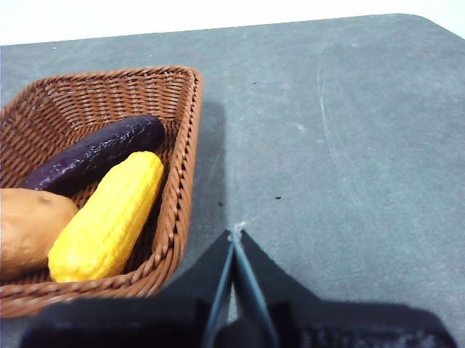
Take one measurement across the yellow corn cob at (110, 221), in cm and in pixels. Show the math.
Real span: about 4.2 cm
Endpoints: (86, 203), (135, 240)
Apparent span = sqrt((135 - 86)^2 + (240 - 203)^2) = 61 px
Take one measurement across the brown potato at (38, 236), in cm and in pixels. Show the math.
Real span: about 5.1 cm
Endpoints: (38, 191), (38, 268)
Apparent span = 268 - 191 = 77 px
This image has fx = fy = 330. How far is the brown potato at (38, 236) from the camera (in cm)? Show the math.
Depth = focal length * real span / apparent span = 330 * 5.1 / 77 = 21.9 cm
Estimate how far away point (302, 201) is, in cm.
29.3
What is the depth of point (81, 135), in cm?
38.3
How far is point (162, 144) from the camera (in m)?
0.352
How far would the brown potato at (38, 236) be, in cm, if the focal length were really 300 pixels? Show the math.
Depth = focal length * real span / apparent span = 300 * 5.1 / 77 = 19.9 cm
